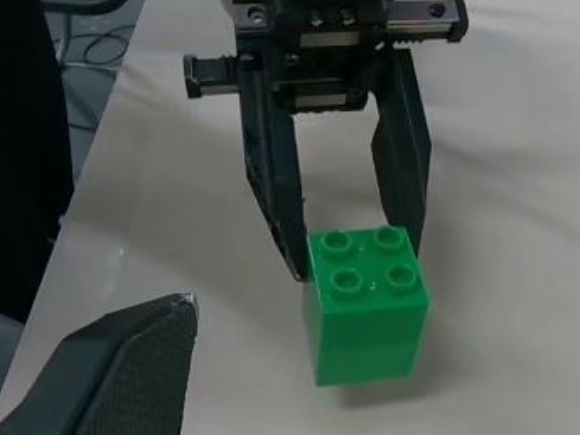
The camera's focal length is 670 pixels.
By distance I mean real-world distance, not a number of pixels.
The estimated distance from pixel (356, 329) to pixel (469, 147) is 141mm.
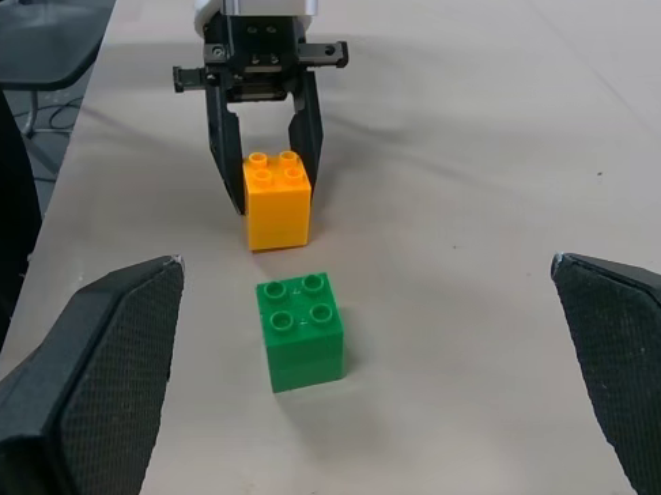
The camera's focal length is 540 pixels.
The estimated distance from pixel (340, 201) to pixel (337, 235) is 26mm.
